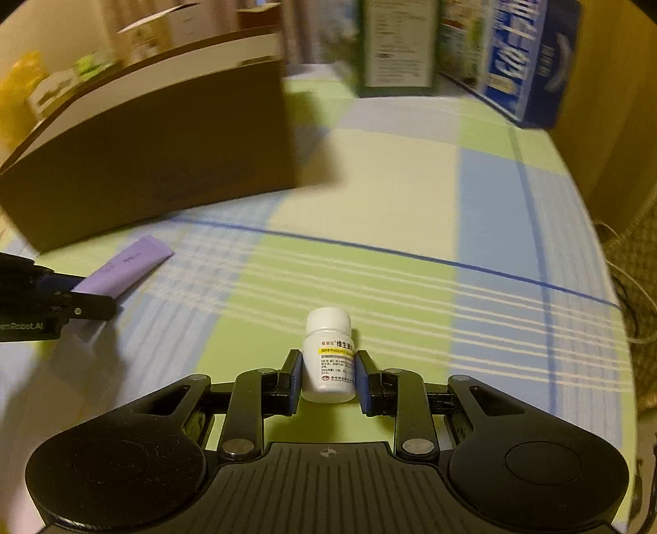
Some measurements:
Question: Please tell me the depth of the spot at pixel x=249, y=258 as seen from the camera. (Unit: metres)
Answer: 0.222

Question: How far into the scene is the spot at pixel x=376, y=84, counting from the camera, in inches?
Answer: 14.1

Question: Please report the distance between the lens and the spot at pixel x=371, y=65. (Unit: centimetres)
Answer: 33.3

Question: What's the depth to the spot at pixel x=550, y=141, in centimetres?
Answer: 31.3

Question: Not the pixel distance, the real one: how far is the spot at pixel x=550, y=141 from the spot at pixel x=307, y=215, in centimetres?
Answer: 36.6

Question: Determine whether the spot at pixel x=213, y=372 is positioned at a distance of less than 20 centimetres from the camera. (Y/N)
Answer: Y

